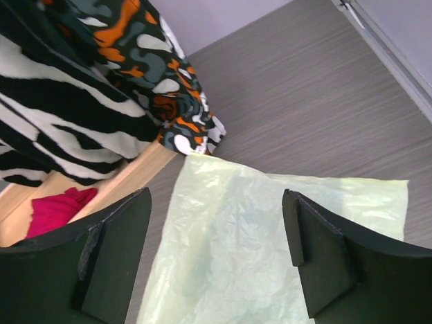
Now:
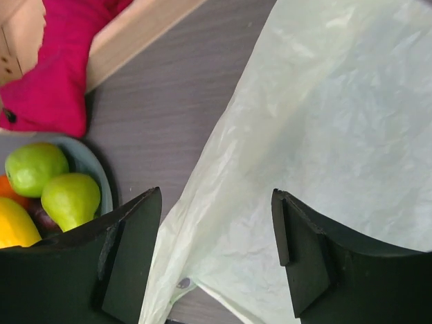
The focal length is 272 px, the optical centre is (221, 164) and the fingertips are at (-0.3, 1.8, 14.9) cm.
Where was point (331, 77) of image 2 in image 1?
[217, 213]
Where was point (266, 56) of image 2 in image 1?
[176, 210]
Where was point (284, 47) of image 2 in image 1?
[185, 203]
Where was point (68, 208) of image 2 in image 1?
out of view
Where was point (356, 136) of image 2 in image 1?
[243, 245]
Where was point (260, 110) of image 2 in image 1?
[178, 243]
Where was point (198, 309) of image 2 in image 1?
out of view
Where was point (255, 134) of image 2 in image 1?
[177, 260]
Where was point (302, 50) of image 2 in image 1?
[196, 202]
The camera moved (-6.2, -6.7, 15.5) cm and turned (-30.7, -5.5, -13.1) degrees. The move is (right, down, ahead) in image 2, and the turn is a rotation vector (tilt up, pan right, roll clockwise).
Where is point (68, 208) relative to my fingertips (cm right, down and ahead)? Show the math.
Match in image 1: out of view, so can't triangulate
Depth ~ 33.3 cm
Right of the camera ~ -19.0 cm
Down from the camera ~ 5.4 cm
From the fingertips = (right, down, depth) - fingertips = (-19.0, 5.4, 33.3) - (-0.3, 1.8, 14.9) = (-18.7, 3.6, 18.4) cm
Between the fingers? no
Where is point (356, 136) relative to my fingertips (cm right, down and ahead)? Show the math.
Match in image 1: (243, 245)
Lens distortion: small
Corrected for the turn = (243, 245) rotated by (30.7, 5.5, 13.1) degrees = (267, 103)
Disparity in x = 267 - 356 = -89 px
Pixels from centre = 267 - 221 = 46 px
Depth = (focal length * move right - pixels from centre * move ahead) / disparity = (272 * (-6.2) - 46 * 15.5) / (-89) = (-1686.4 - 713) / (-89) = -2399.4 / (-89) = 27.0 cm
Right of the camera = (x - centre x) * depth / focal length = (356 - 221) * 27.0 / 272 = 13.4 cm
Down from the camera = (y - centre y) * depth / focal length = (136 - 164) * 27.0 / 272 = -2.8 cm
From the fingertips = (right, down, depth) - fingertips = (13.4, -2.8, 27.0) - (-0.3, 1.8, 14.9) = (13.7, -4.6, 12.1) cm
Between the fingers? no
